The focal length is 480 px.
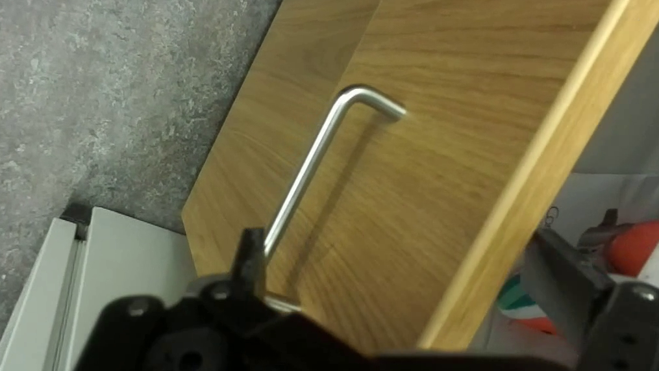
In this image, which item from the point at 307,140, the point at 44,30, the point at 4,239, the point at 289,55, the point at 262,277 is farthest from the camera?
the point at 4,239

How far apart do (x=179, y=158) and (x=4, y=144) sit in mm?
302

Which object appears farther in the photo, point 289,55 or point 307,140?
point 289,55

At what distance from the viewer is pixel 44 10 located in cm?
77.4

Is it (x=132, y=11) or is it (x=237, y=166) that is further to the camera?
(x=132, y=11)

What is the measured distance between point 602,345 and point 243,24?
89.3 centimetres

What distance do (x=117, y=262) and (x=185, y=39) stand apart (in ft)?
1.39

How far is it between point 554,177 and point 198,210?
654 millimetres

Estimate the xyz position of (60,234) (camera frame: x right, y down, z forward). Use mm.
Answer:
(-429, 79, 733)

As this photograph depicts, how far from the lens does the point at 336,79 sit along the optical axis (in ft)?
1.59

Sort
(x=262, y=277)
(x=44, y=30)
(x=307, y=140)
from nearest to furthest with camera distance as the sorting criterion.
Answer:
1. (x=262, y=277)
2. (x=307, y=140)
3. (x=44, y=30)

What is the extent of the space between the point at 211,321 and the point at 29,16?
87.5 cm

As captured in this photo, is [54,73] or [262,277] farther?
[54,73]

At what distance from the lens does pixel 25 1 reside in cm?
76.2

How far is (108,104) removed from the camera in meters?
0.85

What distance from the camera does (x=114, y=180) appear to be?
0.89 metres

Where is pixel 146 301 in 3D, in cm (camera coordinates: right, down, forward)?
(-4.3, 2.7, 10.8)

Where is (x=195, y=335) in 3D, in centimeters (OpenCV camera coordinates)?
(-3.1, 3.5, 11.0)

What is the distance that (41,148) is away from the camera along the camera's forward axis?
0.83m

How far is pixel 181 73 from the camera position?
0.88 metres

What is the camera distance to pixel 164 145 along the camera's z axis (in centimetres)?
90.2

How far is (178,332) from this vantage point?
108 mm

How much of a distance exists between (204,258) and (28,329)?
0.21 m
